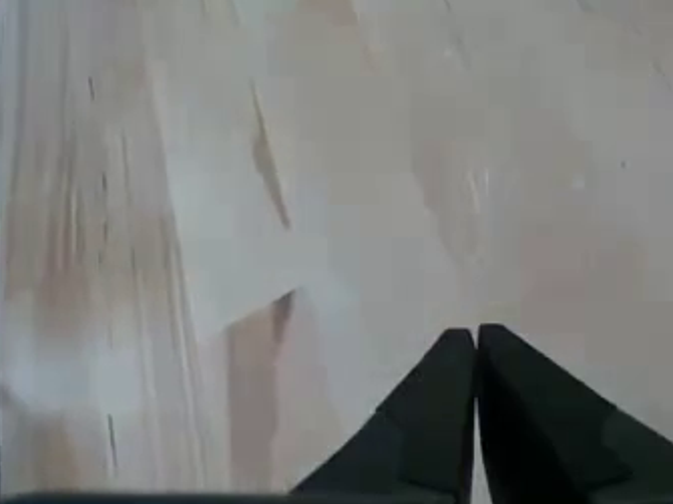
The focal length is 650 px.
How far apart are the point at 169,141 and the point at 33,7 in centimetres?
15.6

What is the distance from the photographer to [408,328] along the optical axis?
171mm

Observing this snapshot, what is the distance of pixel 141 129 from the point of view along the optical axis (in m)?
0.27

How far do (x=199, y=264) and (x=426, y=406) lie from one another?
0.525ft

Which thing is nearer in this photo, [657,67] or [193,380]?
[657,67]

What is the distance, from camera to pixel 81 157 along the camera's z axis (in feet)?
0.93

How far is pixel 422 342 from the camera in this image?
6.58 inches

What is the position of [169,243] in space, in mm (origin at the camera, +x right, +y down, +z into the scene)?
(-57, -3, 234)

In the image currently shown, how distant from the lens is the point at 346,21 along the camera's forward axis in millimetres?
220

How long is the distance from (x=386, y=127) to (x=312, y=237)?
4.0 cm

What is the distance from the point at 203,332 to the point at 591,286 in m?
0.12

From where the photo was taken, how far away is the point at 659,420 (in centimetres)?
12.9

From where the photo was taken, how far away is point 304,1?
0.770ft

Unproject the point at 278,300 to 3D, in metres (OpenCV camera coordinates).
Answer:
(-0.017, 0.014, 0.199)

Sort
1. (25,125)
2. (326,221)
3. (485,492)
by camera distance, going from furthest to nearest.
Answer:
(25,125)
(326,221)
(485,492)

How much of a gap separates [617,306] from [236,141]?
143 mm

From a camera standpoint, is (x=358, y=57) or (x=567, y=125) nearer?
(x=567, y=125)

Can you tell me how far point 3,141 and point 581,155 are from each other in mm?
272

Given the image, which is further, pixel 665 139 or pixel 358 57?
pixel 358 57

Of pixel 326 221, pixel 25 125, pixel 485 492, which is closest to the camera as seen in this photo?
pixel 485 492

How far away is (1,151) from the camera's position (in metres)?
0.32

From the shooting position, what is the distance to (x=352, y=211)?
193 mm

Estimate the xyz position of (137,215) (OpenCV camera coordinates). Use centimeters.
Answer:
(-7.1, -1.3, 24.9)
